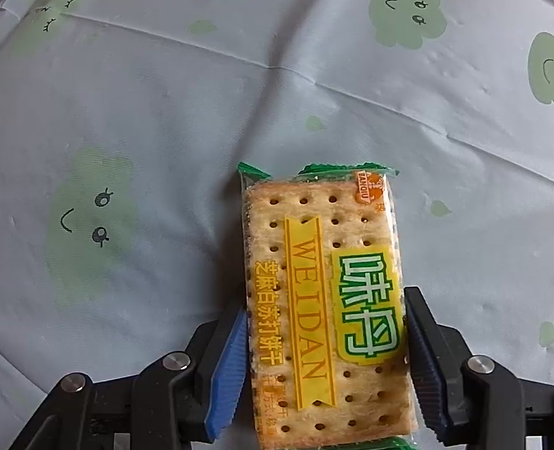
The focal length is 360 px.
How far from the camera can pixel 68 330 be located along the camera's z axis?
0.392 feet

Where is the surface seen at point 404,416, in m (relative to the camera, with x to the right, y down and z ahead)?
(0.035, 0.057, 0.090)

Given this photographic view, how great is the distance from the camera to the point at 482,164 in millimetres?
137

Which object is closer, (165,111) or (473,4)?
(165,111)

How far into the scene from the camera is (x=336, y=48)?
155mm

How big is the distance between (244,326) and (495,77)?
169 millimetres

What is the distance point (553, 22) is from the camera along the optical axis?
0.537 feet

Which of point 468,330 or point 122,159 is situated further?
point 122,159

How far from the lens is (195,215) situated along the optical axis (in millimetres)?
133

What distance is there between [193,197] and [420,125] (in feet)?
0.33

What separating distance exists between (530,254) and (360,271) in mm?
84

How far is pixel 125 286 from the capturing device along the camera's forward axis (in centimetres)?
12.5

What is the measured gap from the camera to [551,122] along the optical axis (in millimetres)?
143

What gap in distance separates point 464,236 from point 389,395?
0.07m

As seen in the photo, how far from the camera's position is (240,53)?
0.508ft

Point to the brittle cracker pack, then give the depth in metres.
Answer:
(325, 317), 0.101 metres

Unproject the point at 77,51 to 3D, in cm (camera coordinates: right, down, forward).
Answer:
(-11.2, -9.0, 15.8)
